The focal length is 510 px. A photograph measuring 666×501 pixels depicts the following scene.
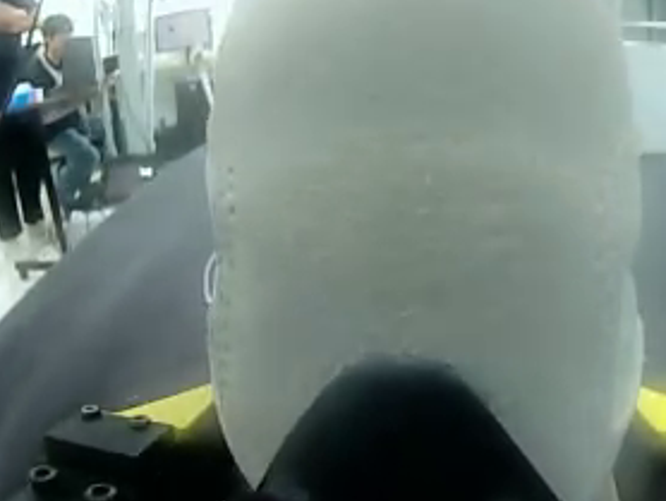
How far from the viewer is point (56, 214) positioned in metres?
1.883

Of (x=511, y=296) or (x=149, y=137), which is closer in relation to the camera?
(x=511, y=296)

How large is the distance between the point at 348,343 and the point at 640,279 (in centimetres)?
17.7

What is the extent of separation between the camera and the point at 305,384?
70 mm

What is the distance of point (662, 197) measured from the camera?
0.904 feet

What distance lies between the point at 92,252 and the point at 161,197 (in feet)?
0.323

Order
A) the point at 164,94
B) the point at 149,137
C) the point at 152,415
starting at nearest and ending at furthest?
the point at 152,415
the point at 149,137
the point at 164,94

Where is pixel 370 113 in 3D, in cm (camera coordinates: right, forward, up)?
(0.4, 6.2, 1.7)

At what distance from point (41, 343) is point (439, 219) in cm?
19.1

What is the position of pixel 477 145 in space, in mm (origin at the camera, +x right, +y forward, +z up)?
(18, 60, 13)

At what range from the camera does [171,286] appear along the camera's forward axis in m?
0.227

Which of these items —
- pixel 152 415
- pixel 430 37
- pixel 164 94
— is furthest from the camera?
pixel 164 94

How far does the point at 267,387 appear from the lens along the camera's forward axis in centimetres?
7.2

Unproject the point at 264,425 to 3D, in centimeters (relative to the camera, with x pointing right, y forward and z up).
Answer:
(-1.1, 7.3, -2.6)

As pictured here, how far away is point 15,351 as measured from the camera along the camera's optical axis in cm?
18.1

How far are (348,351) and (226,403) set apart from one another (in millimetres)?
25

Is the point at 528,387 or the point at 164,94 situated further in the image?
the point at 164,94

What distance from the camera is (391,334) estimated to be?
0.214ft

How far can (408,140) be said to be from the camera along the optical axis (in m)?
0.061

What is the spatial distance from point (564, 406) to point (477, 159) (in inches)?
1.48

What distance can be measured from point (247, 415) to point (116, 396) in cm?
10.3

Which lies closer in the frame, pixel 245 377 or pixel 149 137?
pixel 245 377

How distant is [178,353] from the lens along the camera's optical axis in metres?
0.177
